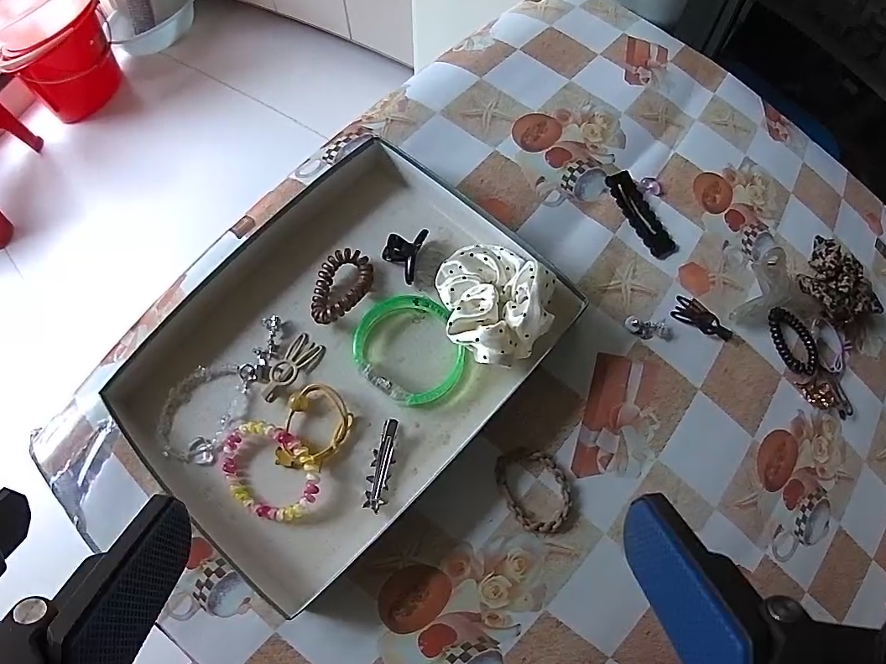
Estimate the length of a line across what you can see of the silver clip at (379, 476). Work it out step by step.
Real span ≈ 6.3 cm
Edges: (373, 511), (389, 419)
Apparent span = √((389 - 373)² + (511 - 419)²) = 93 px
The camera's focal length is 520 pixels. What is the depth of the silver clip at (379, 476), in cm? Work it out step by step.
Distance from the camera = focal length × real span / apparent span = 520 × 6.3 / 93 = 35.2 cm
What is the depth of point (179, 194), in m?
1.11
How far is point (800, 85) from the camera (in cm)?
67.8
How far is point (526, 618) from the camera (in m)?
0.31
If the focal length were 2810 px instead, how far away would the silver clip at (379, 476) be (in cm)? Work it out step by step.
Distance from the camera = focal length × real span / apparent span = 2810 × 6.3 / 93 = 190.4 cm
